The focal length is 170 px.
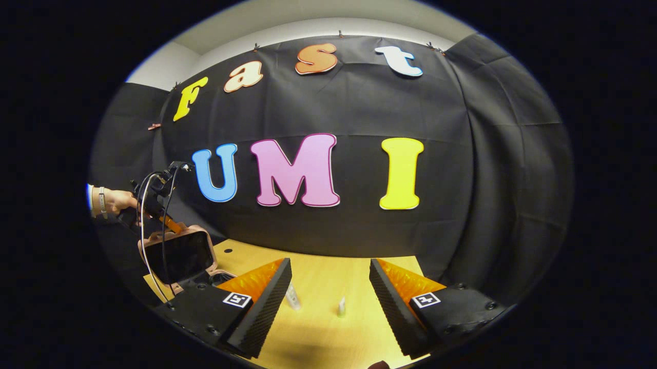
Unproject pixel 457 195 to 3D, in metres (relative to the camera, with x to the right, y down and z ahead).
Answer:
(0.541, 0.029, 0.538)

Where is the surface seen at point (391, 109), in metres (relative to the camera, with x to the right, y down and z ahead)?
(0.239, -0.344, 0.528)

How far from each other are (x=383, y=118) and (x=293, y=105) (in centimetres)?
36.1

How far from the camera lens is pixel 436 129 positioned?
1.673 feet

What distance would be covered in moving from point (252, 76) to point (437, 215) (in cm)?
115.5

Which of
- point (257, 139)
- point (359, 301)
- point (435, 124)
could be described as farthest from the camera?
point (257, 139)

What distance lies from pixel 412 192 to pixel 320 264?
522 mm

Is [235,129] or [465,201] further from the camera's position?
[235,129]

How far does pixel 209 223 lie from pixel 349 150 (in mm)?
952

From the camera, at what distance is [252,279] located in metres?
0.09

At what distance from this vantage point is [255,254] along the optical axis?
0.73 m

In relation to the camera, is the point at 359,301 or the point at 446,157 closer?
the point at 359,301

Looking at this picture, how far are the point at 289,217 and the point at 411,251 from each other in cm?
57.6

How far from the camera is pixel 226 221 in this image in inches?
29.95

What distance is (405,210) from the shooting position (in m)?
0.59

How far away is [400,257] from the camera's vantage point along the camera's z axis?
0.65 m

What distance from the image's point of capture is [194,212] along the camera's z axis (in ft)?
2.54

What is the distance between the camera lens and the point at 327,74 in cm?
54.1

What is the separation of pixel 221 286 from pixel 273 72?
2.946 feet

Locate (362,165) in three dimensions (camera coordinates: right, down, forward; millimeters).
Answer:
(118, -96, 579)

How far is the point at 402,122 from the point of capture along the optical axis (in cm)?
53.0

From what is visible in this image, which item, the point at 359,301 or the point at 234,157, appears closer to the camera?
the point at 359,301

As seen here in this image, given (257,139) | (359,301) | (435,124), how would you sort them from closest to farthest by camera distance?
(359,301), (435,124), (257,139)
